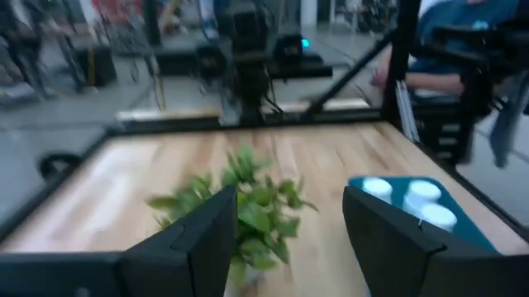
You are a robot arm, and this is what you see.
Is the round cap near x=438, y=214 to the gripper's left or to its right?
Right
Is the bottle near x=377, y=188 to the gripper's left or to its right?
Right
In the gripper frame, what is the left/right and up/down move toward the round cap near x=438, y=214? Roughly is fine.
Right: 18 centimeters, down: 11 centimeters
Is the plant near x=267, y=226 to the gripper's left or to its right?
Left
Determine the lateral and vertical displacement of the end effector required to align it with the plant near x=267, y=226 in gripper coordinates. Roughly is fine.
Left: 1 centimeter, down: 8 centimeters
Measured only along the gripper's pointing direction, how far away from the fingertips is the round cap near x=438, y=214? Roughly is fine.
16 centimeters
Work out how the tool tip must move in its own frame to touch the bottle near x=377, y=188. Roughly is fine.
Right: 13 centimeters, down: 11 centimeters, forward: 21 centimeters
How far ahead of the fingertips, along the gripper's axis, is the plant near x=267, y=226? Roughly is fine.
9 centimeters
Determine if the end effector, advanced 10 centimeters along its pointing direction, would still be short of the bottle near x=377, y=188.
Yep
